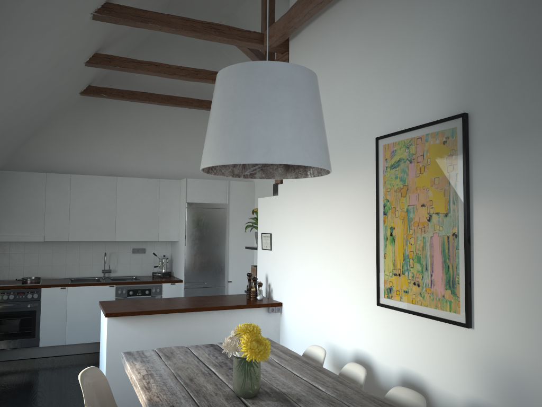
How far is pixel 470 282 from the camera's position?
2560 millimetres

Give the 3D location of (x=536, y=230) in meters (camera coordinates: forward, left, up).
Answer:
(2.22, -1.26, -0.13)

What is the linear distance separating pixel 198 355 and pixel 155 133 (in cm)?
480

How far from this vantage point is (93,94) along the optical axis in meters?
6.56

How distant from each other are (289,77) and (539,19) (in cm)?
123

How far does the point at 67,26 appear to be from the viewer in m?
3.83

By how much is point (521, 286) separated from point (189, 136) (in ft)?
19.7

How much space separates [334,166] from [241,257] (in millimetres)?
3467

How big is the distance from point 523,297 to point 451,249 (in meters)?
0.48

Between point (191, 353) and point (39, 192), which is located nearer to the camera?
point (191, 353)

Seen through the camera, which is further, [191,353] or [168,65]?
[168,65]

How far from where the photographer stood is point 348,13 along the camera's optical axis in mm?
3769

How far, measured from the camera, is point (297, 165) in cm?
278

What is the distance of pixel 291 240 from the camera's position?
4.57 metres

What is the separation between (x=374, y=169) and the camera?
3.39 meters

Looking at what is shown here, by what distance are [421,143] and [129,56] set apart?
5.62 m

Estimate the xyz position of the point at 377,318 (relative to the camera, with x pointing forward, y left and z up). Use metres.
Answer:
(3.30, -0.75, -0.81)

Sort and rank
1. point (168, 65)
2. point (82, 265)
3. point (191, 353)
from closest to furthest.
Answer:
point (191, 353) → point (168, 65) → point (82, 265)

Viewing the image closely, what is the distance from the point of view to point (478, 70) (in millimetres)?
2565

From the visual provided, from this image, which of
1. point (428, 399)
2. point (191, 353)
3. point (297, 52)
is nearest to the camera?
point (428, 399)

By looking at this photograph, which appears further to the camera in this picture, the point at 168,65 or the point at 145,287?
the point at 145,287

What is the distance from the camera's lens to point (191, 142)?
7555 millimetres

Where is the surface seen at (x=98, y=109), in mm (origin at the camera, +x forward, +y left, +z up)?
(6993, 2567, 1392)
